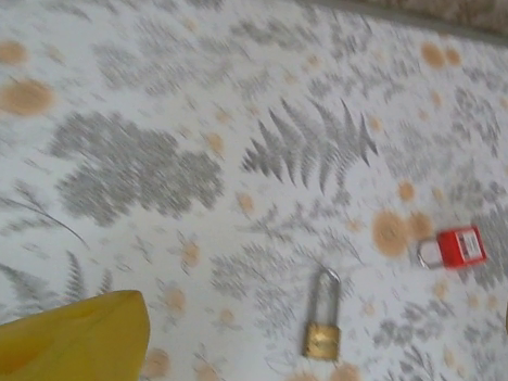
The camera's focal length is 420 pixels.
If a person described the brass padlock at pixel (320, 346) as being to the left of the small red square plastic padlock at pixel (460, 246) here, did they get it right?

Yes

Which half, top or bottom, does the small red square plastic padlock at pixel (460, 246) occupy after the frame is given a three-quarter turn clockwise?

Top

